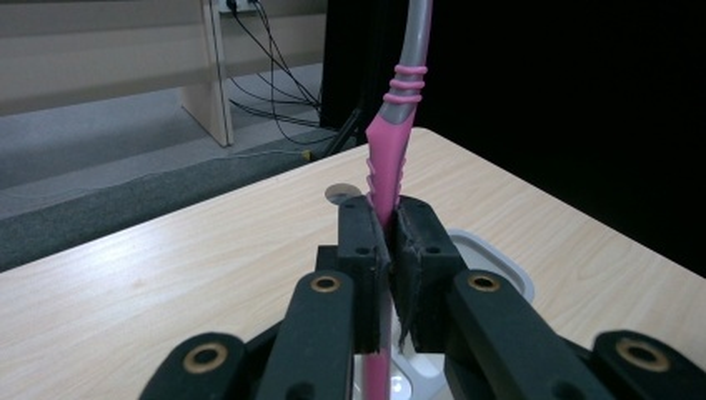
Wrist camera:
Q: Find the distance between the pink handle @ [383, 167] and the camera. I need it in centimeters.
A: approx. 9.7 cm
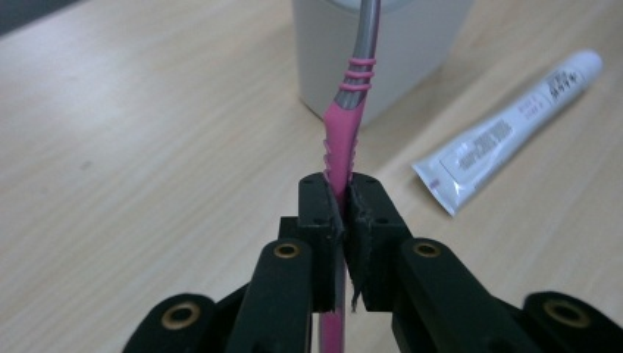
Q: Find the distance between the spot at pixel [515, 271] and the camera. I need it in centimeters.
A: approx. 21.3 cm
